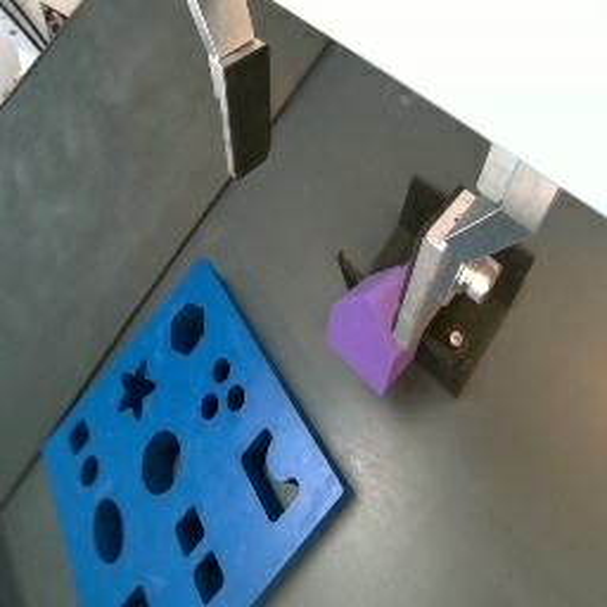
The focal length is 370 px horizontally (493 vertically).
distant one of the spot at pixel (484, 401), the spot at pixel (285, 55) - the spot at pixel (285, 55)
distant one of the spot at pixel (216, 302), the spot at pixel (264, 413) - the spot at pixel (216, 302)
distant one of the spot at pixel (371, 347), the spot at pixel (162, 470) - the spot at pixel (162, 470)
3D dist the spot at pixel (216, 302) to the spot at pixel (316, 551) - 19.6cm
